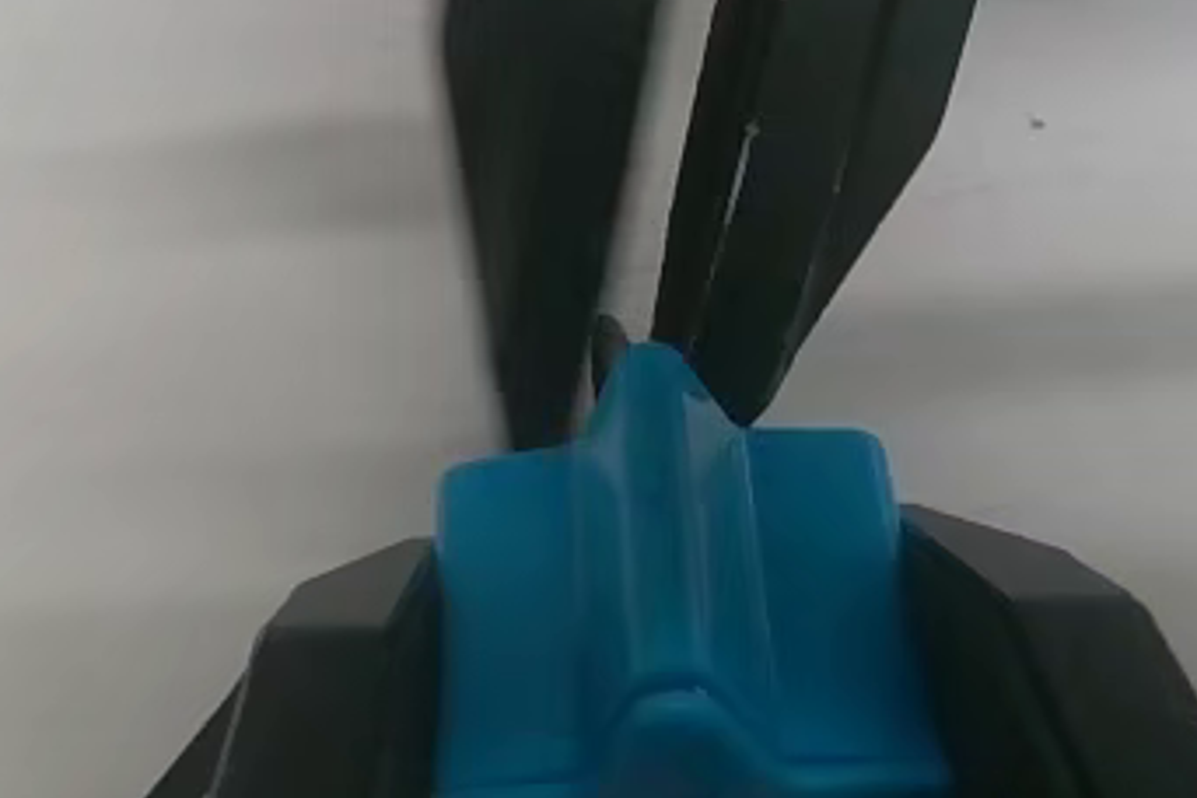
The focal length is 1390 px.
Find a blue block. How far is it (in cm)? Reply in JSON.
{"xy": [684, 680], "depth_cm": 7.2}
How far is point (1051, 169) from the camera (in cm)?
14.8
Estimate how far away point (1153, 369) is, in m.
0.13
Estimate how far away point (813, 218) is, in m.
0.10
